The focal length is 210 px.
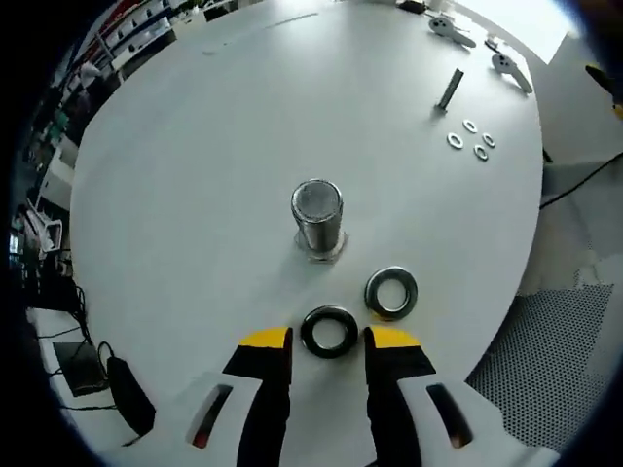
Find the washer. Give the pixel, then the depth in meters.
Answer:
(328,332), 0.121 meters

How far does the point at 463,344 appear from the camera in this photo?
0.115 metres

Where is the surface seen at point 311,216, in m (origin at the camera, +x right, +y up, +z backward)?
(-0.005, 0.008, -0.071)

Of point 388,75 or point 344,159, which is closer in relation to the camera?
point 344,159

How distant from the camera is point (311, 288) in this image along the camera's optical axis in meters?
0.128

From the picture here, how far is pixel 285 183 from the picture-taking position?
14.5 cm

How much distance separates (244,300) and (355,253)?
8.0 cm

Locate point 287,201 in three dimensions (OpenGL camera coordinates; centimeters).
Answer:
(-2.6, 2.6, -14.2)

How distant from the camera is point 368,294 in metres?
0.123

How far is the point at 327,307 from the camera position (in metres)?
0.121

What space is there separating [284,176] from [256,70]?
0.185 metres

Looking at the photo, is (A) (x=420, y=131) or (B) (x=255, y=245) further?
(A) (x=420, y=131)

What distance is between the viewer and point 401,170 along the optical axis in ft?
0.481

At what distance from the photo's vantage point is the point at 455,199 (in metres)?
0.141

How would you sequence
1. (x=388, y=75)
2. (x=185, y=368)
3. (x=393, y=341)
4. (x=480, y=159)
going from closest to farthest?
(x=393, y=341)
(x=185, y=368)
(x=480, y=159)
(x=388, y=75)

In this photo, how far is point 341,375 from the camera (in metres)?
0.114

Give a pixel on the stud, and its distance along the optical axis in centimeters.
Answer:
[318, 220], 7.1 centimeters

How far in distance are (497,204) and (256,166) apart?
21.6 cm

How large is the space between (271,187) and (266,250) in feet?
0.153
